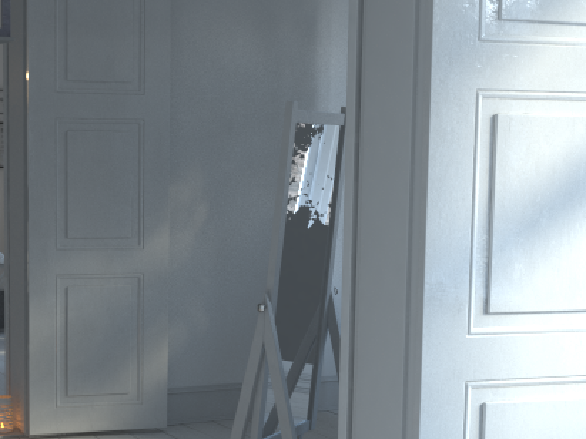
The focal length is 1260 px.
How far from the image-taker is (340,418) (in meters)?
3.45

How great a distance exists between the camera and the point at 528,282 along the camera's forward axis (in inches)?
127

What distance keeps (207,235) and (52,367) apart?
3.39 feet

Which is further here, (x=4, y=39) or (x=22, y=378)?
(x=22, y=378)

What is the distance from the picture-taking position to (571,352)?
129 inches

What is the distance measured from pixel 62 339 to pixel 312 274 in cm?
191

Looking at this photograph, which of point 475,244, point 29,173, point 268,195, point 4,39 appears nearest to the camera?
point 475,244

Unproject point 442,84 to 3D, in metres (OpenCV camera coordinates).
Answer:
(0.36, -0.32, 3.10)

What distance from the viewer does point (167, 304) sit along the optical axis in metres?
5.97

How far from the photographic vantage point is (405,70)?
3.18m

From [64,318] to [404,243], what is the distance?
2962 millimetres

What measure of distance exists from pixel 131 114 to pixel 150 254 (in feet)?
2.15

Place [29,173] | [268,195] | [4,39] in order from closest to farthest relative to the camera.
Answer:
1. [4,39]
2. [29,173]
3. [268,195]

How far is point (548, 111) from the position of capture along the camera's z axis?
127 inches

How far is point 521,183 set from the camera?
3.20 meters

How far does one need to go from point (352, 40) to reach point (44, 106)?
266 cm

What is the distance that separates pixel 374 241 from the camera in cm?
330

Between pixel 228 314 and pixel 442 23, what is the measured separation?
3.45 metres

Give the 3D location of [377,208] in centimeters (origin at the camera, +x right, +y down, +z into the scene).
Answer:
(21, -3, 329)

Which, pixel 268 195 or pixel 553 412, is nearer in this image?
pixel 553 412

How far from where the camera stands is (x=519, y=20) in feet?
10.4

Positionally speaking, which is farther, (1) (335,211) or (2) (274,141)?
(2) (274,141)

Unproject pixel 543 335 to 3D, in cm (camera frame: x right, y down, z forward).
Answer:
(63, 30, 325)
